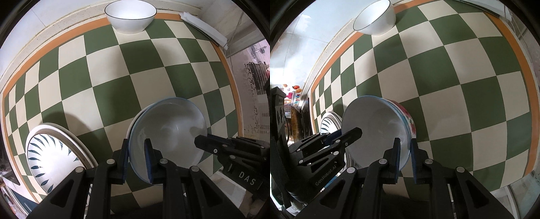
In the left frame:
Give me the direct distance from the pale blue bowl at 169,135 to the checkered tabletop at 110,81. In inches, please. 5.4 in
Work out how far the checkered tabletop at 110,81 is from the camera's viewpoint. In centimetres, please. 18.0 cm
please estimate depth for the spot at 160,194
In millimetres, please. 187 mm
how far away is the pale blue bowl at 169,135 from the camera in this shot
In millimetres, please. 151 mm
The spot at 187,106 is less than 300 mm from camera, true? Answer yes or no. yes
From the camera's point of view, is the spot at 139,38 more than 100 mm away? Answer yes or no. yes
